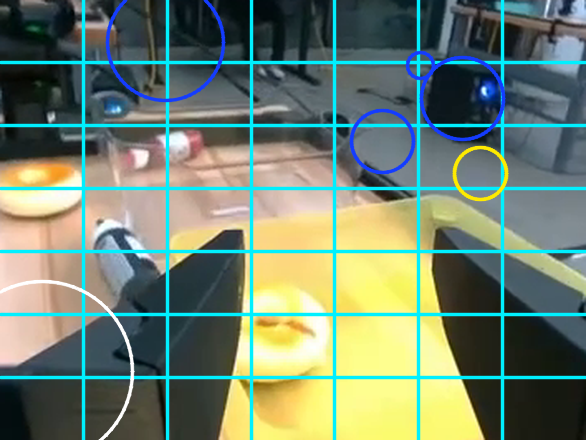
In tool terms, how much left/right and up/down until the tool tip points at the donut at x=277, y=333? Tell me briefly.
Approximately 2.6 cm to the left and 16.5 cm down.
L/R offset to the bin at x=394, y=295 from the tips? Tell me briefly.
Close to 6.5 cm to the right.
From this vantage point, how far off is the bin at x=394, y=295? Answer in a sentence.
It's roughly 44.2 cm from the lens.
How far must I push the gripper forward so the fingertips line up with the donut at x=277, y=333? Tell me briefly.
18.9 cm in the pointing direction.
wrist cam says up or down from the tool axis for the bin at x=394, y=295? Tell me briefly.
Down, toward the bin at x=394, y=295.
